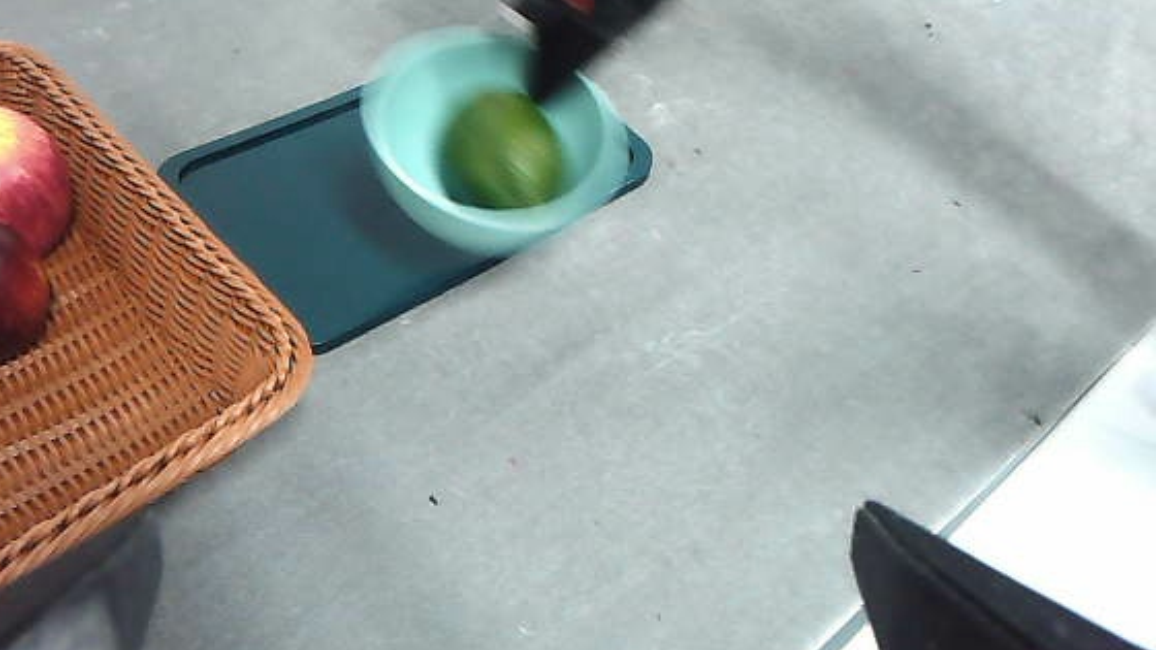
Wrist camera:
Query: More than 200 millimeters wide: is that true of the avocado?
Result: Nope
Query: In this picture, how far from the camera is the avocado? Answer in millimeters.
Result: ~504 millimeters
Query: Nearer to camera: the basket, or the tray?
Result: The basket
